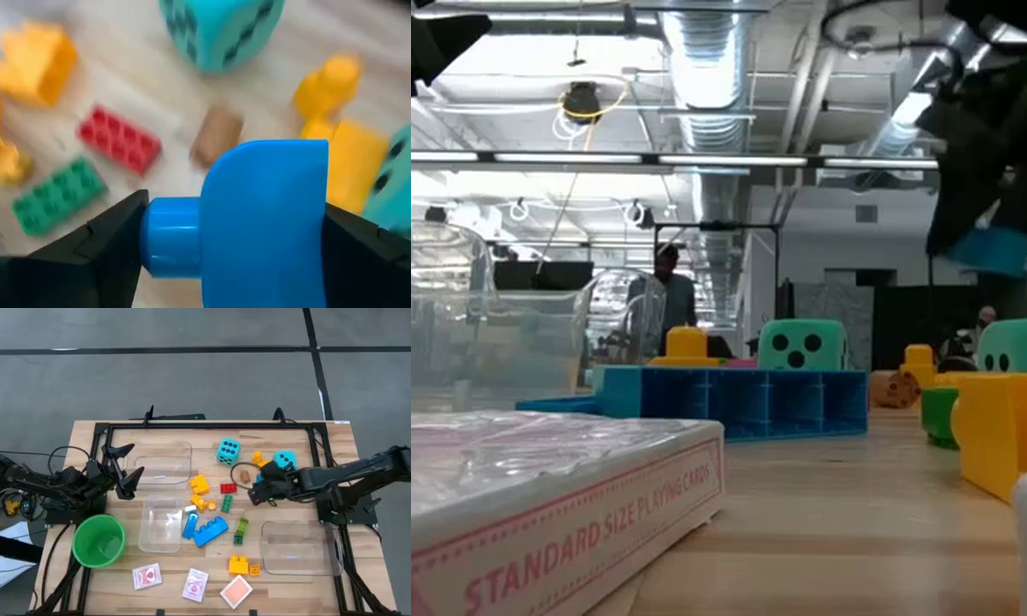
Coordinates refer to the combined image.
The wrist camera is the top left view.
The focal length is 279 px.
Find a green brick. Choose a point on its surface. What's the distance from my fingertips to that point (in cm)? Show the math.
Where the fingertips would meet: pixel (223, 202), depth: about 10.9 cm
Green brick: pixel (58, 195), depth: about 21.2 cm
Forward = object depth - fingertip depth = 21.2 - 10.9 = 10.3 cm
Right of the fingertips: about -11.6 cm
Down from the fingertips: about 1.2 cm
Distance = sqrt(forward^2 + right^2 + down^2) = sqrt(10.3^2 + (-11.6)^2 + 1.2^2) = 15.6 cm
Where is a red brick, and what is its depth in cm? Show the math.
Pixel: (118, 139)
Edges: (109, 158), (129, 122)
Apparent size = sqrt((129 - 109)^2 + (158 - 122)^2) = 41 px
Real size: about 3.4 cm
Depth = focal length * real size / apparent size = 279 * 3.4 / 41 = 23.1 cm
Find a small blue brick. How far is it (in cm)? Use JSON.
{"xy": [253, 217], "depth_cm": 8.1}
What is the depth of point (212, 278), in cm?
8.3
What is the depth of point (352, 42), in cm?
27.6
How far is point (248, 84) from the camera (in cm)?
26.3
